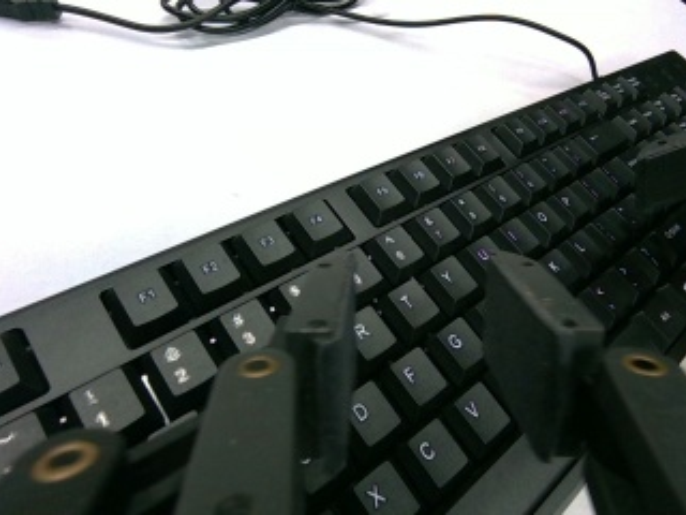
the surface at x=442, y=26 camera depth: 290 mm
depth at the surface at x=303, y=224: 153 mm
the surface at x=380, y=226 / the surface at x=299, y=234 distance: 30 mm
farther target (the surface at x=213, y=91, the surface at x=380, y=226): the surface at x=213, y=91
